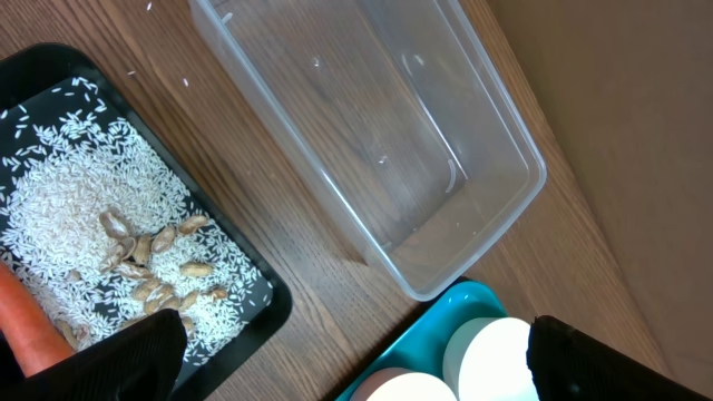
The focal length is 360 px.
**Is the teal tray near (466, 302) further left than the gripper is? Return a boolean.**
False

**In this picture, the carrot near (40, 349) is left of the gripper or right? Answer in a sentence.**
To grasp the carrot near (40, 349), the jaws have to slide left.

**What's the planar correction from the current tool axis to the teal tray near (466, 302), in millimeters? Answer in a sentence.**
The in-plane displacement from the gripper axis to the teal tray near (466, 302) amounts to 126 mm right and 218 mm down.

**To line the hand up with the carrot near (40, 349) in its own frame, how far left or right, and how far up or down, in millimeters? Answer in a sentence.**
The in-plane displacement from the gripper axis to the carrot near (40, 349) amounts to 221 mm left and 131 mm down.

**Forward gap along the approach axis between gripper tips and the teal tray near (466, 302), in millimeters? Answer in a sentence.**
The approach depth from the fingertips to the teal tray near (466, 302) is about 255 mm.

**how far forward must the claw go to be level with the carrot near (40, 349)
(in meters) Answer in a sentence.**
In the gripper's forward direction, the gap from the tips to the carrot near (40, 349) measures 0.108 m.

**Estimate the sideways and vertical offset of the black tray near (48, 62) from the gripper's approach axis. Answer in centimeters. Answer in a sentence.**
To center the black tray near (48, 62) on the tool axis, the gripper moves 22.2 cm left and 4.8 cm up.

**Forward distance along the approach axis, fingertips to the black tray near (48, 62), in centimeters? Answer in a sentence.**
In the pointing direction, the distance still to close between the jaws and the black tray near (48, 62) is 20.4 cm.

